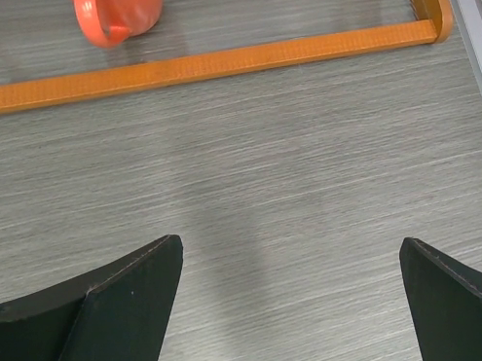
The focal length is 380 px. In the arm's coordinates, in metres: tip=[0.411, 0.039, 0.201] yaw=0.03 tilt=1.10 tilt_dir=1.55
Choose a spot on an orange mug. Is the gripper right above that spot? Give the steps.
Orange mug: pixel (109, 0)
Where the gripper would land: (270, 266)
Error right in the picture ≈ -0.116 m
Error up in the picture ≈ 0.172 m
Picture right, in the arm's axes = (cos(yaw), sin(yaw)) = (cos(0.03), sin(0.03)) = (1.000, 0.030)
Picture up, in the arm's axes = (-sin(yaw), cos(yaw)) = (-0.030, 1.000)
Move = error right × picture right + error up × picture up = -0.116 × (1.000, 0.030) + 0.172 × (-0.030, 1.000) = (-0.121, 0.169) m
Goal = tip + move = (0.411, 0.039) + (-0.121, 0.169) = (0.290, 0.208) m
Length of the move = √((-0.121)² + 0.169²) = 0.208 m
Lined up (within 0.02 m)? 0.208 ≥ 0.02, so no
